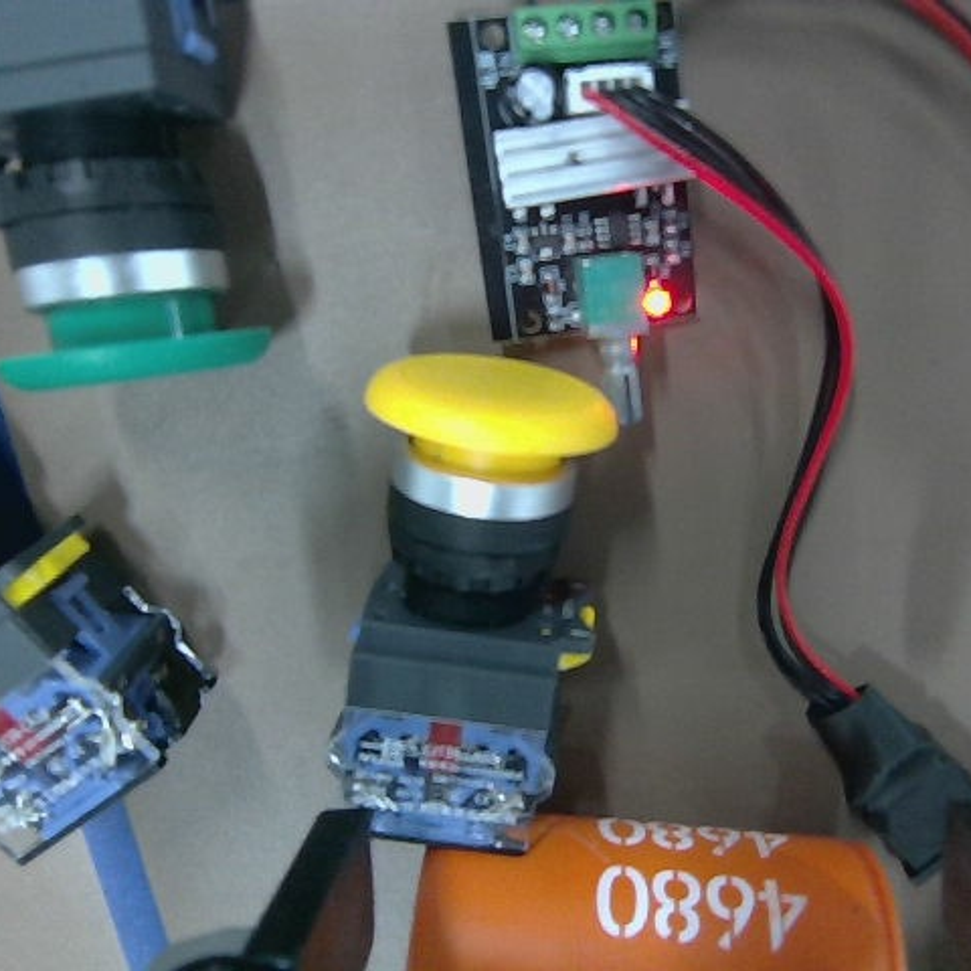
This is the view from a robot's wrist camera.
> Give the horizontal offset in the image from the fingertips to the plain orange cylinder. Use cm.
Left 0.7 cm.
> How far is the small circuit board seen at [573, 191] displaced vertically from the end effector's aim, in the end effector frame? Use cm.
Up 10.5 cm.
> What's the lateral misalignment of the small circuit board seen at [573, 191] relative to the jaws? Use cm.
Left 1.3 cm.
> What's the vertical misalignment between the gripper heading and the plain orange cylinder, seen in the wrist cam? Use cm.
Down 0.9 cm.
